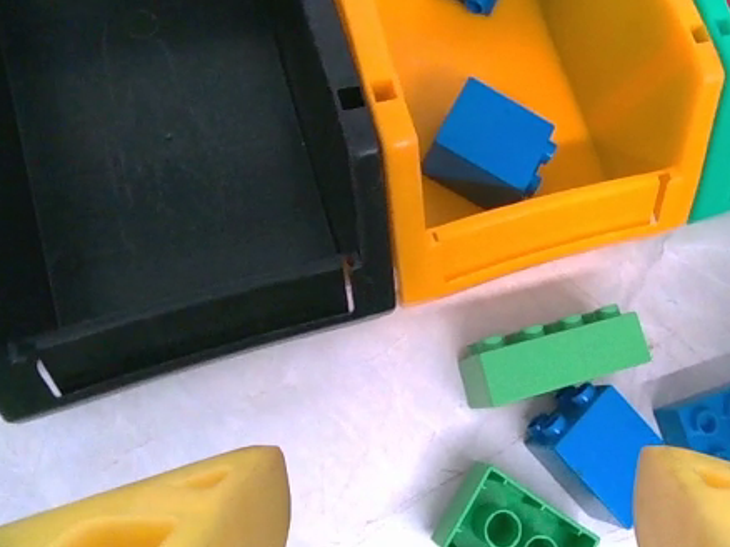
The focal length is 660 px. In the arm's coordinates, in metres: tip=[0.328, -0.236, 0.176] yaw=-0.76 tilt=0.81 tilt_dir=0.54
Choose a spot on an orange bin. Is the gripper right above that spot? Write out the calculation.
Orange bin: at (517, 234)
Going straight down, the gripper lands at: (343, 466)
Error right in the picture ~ 0.051 m
Error up in the picture ~ 0.076 m
Picture right, in the arm's axes = (cos(yaw), sin(yaw)) = (cos(-0.76), sin(-0.76)) = (0.725, -0.689)
Picture up, in the arm's axes = (-sin(yaw), cos(yaw)) = (0.689, 0.725)
Move = error right * picture right + error up * picture up = 0.051 * (0.725, -0.689) + 0.076 * (0.689, 0.725) = (0.089, 0.020) m
Target = tip + move = (0.328, -0.236) + (0.089, 0.020) = (0.417, -0.216) m
Distance to move = sqrt(0.089**2 + 0.020**2) = 0.091 m
Lined up (within 0.02 m)? 0.091 >= 0.02, so no
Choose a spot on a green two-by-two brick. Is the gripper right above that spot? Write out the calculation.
Green two-by-two brick: at (517, 542)
Going straight down, the gripper lands at: (343, 466)
Error right in the picture ~ 0.057 m
Error up in the picture ~ -0.025 m
Picture right, in the arm's axes = (cos(yaw), sin(yaw)) = (cos(-0.76), sin(-0.76)) = (0.725, -0.689)
Picture up, in the arm's axes = (-sin(yaw), cos(yaw)) = (0.689, 0.725)
Move = error right * picture right + error up * picture up = 0.057 * (0.725, -0.689) + (-0.025) * (0.689, 0.725) = (0.024, -0.057) m
Target = tip + move = (0.328, -0.236) + (0.024, -0.057) = (0.352, -0.293) m
Distance to move = sqrt(0.024**2 + (-0.057)**2) = 0.062 m
Lined up (within 0.02 m)? 0.062 >= 0.02, so no
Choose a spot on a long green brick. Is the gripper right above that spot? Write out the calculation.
Long green brick: at (554, 356)
Going straight down, the gripper lands at: (343, 466)
Error right in the picture ~ 0.068 m
Error up in the picture ~ 0.037 m
Picture right, in the arm's axes = (cos(yaw), sin(yaw)) = (cos(-0.76), sin(-0.76)) = (0.725, -0.689)
Picture up, in the arm's axes = (-sin(yaw), cos(yaw)) = (0.689, 0.725)
Move = error right * picture right + error up * picture up = 0.068 * (0.725, -0.689) + 0.037 * (0.689, 0.725) = (0.075, -0.020) m
Target = tip + move = (0.328, -0.236) + (0.075, -0.020) = (0.403, -0.256) m
Distance to move = sqrt(0.075**2 + (-0.020)**2) = 0.078 m
Lined up (within 0.02 m)? 0.078 >= 0.02, so no
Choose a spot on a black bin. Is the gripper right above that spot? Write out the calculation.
Black bin: at (149, 134)
Going straight down, the gripper lands at: (343, 466)
Error right in the picture ~ -0.079 m
Error up in the picture ~ 0.119 m
Picture right, in the arm's axes = (cos(yaw), sin(yaw)) = (cos(-0.76), sin(-0.76)) = (0.725, -0.689)
Picture up, in the arm's axes = (-sin(yaw), cos(yaw)) = (0.689, 0.725)
Move = error right * picture right + error up * picture up = -0.079 * (0.725, -0.689) + 0.119 * (0.689, 0.725) = (0.025, 0.141) m
Target = tip + move = (0.328, -0.236) + (0.025, 0.141) = (0.353, -0.095) m
Distance to move = sqrt(0.025**2 + 0.141**2) = 0.143 m
Lined up (within 0.02 m)? 0.143 >= 0.02, so no
